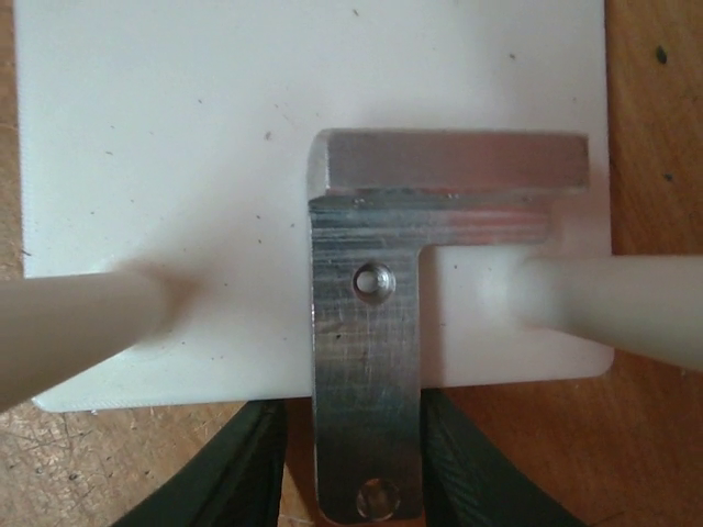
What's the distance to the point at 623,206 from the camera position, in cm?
Around 10.9 cm

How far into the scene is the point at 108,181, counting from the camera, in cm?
Around 8.2 cm

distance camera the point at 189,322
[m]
Around 0.083 m

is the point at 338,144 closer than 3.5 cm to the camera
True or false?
False

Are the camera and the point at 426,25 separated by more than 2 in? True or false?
True

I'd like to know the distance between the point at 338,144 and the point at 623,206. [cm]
Around 8.4 cm

